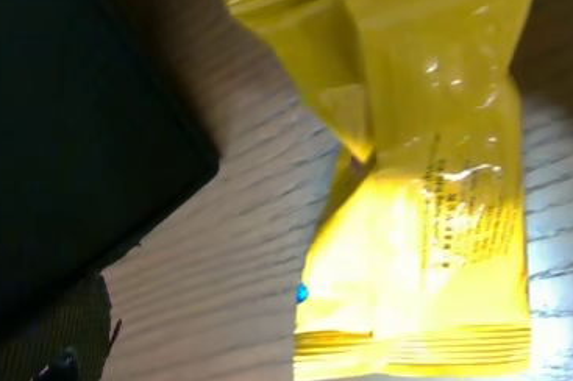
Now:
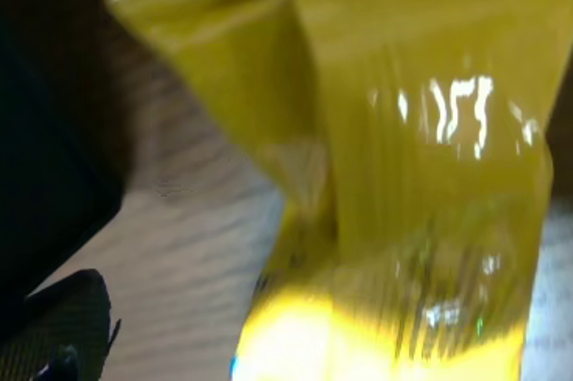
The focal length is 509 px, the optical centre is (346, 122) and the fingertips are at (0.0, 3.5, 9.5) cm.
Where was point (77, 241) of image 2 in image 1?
[181, 197]
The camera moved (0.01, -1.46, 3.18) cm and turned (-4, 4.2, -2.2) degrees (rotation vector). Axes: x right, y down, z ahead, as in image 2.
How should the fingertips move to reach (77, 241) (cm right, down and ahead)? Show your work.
Same point in image 1: (181, 197)
Lens distortion: small
Corrected for the turn = (181, 197) rotated by (4, -4.2, 2.2) degrees = (138, 155)
Disparity in y = 155 − 241 = -86 px
Pixels from centre = 155 − 122 = 33 px
Depth = (focal length × move down − pixels from centre × move ahead) / disparity = (509 × (-1.46) − 33 × 3.18) / (-86) = (-743.14 − 104.94) / (-86) = -848.08 / (-86) = 9.9 cm
Right of the camera = (x − centre x) × depth / focal length = (77 − 346) × 9.9 / 509 = -5.2 cm
Down from the camera = (y − centre y) × depth / focal length = (241 − 122) × 9.9 / 509 = 2.3 cm
Offset = (right, down, depth) − fingertips = (-5.2, 2.3, 9.9) − (0.0, 3.5, 9.5) = (-5.2, -1.2, 0.4) cm
Between the fingers? no
